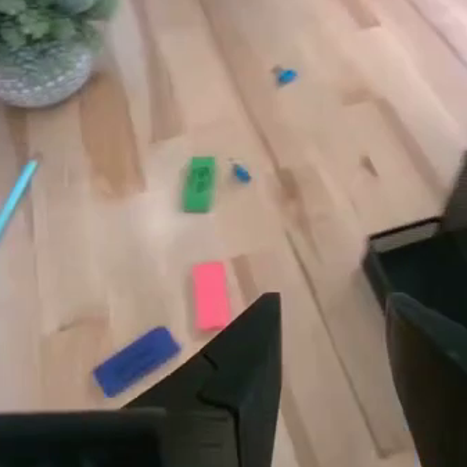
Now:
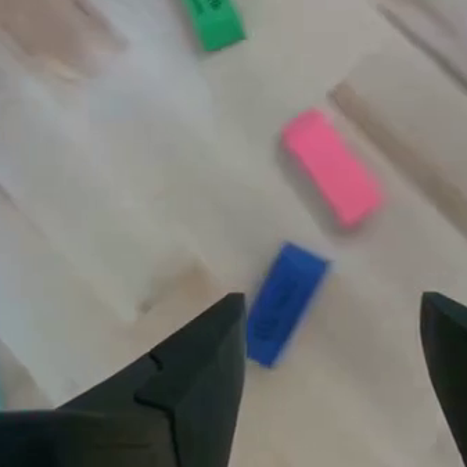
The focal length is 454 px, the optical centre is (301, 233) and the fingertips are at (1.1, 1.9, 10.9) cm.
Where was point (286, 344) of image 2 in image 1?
[128, 384]
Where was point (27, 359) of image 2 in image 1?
out of view
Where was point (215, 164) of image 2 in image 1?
[151, 267]
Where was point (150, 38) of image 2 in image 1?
[159, 191]
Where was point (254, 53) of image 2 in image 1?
[208, 221]
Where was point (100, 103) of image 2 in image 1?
[113, 211]
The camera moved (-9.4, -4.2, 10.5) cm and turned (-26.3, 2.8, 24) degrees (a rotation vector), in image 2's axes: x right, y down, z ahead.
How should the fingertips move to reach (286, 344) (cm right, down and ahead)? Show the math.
In image 1: (128, 384)
Lens distortion: small
Without the rotation = (128, 384) rotated by (26.3, -2.8, -24) degrees = (147, 235)
Disparity in x = 147 - 286 = -139 px
Pixels from centre = 147 - 301 = -154 px
Depth = (focal length * move right - pixels from centre * move ahead) / disparity = (454 * (-9.4) - (-154) * 10.5) / (-139) = (-4267.6 - (-1617)) / (-139) = -2650.6 / (-139) = 19.1 cm
Right of the camera = (x - centre x) * depth / focal length = (286 - 301) * 19.1 / 454 = -0.6 cm
Down from the camera = (y - centre y) * depth / focal length = (344 - 233) * 19.1 / 454 = 4.7 cm
From the fingertips = (right, down, depth) - fingertips = (-0.6, 4.7, 19.1) - (1.1, 1.9, 10.9) = (-1.7, 2.8, 8.2) cm
Is that point where the fingertips would close? no
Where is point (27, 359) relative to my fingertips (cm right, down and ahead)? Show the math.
In image 1: out of view, so can't triangulate
Estimated depth: about 19.7 cm
Right of the camera: about -12.1 cm
Down from the camera: about 5.5 cm
From the fingertips = (right, down, depth) - fingertips = (-12.1, 5.5, 19.7) - (1.1, 1.9, 10.9) = (-13.2, 3.6, 8.8) cm
Is that point where the fingertips would close? no
